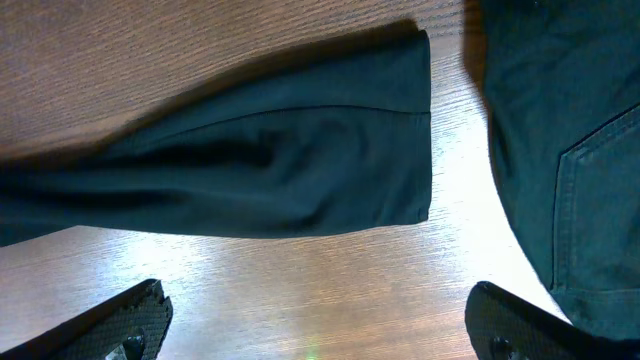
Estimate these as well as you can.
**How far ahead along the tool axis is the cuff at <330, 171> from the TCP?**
About 12.9 cm

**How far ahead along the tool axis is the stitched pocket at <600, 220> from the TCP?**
About 11.0 cm

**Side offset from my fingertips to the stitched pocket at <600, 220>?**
Right by 18.5 cm

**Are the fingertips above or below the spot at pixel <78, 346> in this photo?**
Above

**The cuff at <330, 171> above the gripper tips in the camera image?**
Yes

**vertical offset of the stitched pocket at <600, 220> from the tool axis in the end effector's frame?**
Down by 4.1 cm

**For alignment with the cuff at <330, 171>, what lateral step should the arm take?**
Right by 0.8 cm

